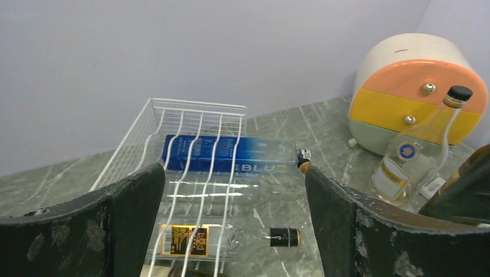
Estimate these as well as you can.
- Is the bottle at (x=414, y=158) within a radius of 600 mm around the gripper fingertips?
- yep
